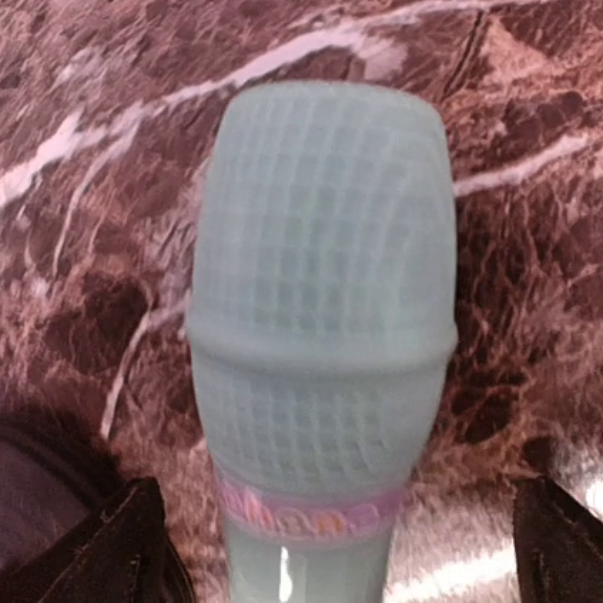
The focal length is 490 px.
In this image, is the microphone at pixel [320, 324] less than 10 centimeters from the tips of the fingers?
yep
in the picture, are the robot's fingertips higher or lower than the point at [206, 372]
lower
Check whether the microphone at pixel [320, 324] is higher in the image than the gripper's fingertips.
yep
